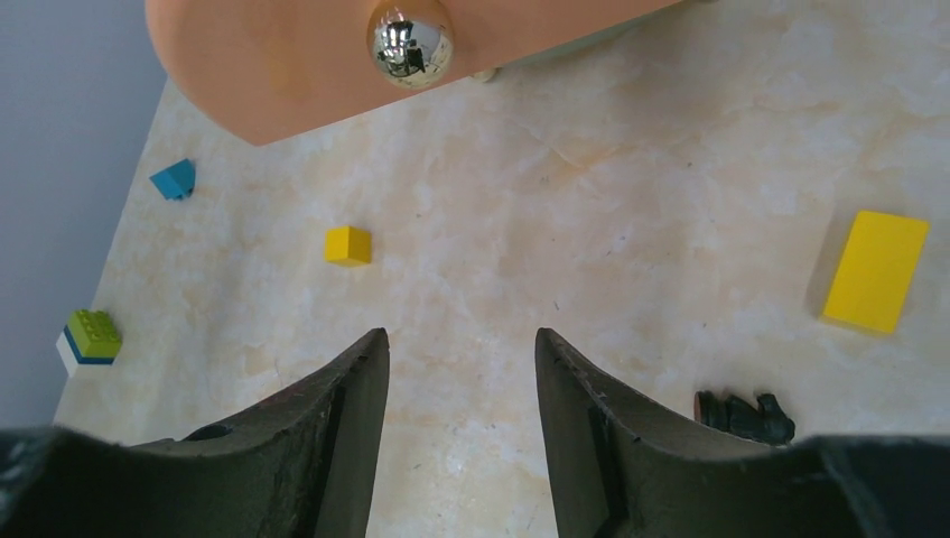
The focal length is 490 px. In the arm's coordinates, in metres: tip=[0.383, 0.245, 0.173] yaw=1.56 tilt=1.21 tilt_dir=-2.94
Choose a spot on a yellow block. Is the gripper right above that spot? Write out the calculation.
Yellow block: pixel (885, 240)
Going straight down, the gripper lands at: (599, 374)
Gap right in the image ≈ 0.134 m
Gap up in the image ≈ 0.048 m
Image right, in the arm's axes = (cos(yaw), sin(yaw)) = (cos(1.56), sin(1.56)) = (0.011, 1.000)
Image up, in the arm's axes = (-sin(yaw), cos(yaw)) = (-1.000, 0.011)
Move = gap right × image right + gap up × image up = 0.134 × (0.011, 1.000) + 0.048 × (-1.000, 0.011) = (-0.047, 0.135) m
Target = tip + move = (0.383, 0.245) + (-0.047, 0.135) = (0.336, 0.380) m
Length of the move = √((-0.047)² + 0.135²) = 0.143 m
Lined up (within 0.02 m)? 0.143 ≥ 0.02, so no
